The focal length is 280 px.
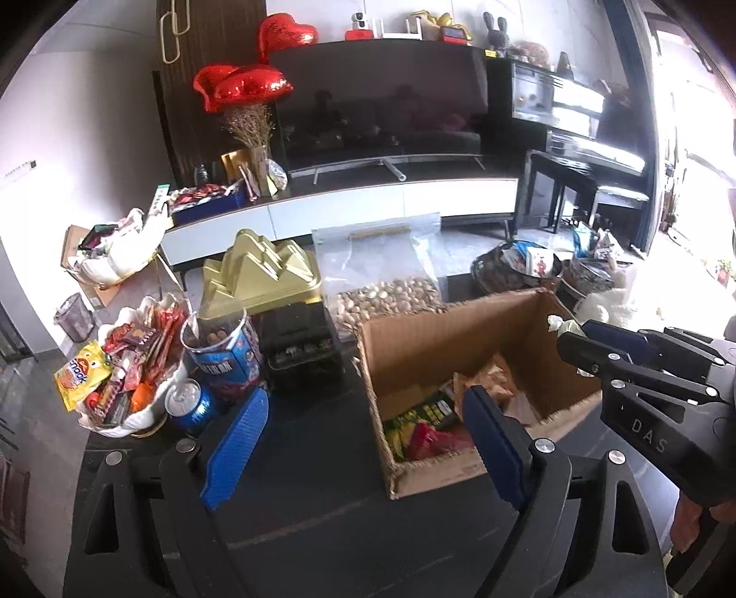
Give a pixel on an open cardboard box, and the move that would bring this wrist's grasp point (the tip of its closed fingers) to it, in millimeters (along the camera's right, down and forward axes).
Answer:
(442, 331), offset (85, -15, 170)

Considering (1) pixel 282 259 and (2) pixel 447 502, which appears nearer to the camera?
(2) pixel 447 502

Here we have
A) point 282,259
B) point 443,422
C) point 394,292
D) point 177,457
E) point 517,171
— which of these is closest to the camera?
point 177,457

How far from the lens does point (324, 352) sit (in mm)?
371

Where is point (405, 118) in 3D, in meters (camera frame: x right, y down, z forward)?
(0.221, -1.048, 1.257)

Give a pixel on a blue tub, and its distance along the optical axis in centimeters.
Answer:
(226, 350), 29.9 centimeters

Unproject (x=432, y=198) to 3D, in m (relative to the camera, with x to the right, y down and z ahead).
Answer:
(0.334, -0.562, 1.290)

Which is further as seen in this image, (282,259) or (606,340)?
(282,259)

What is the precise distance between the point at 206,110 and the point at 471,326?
1.59m

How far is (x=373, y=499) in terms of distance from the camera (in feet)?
0.90

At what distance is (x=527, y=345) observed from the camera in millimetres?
343

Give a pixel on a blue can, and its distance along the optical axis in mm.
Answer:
(191, 405), 260 mm

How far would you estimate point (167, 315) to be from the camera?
15.17 inches

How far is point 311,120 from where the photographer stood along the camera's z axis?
1195 mm

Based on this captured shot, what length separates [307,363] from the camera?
0.37 metres

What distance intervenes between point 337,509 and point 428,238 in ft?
1.35

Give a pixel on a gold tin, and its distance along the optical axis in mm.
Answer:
[262,271], 397 mm

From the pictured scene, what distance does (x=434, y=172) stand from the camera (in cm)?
130.6

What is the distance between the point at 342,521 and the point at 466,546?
0.471ft

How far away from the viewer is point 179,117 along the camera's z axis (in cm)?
105.1

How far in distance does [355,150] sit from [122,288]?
1986 millimetres
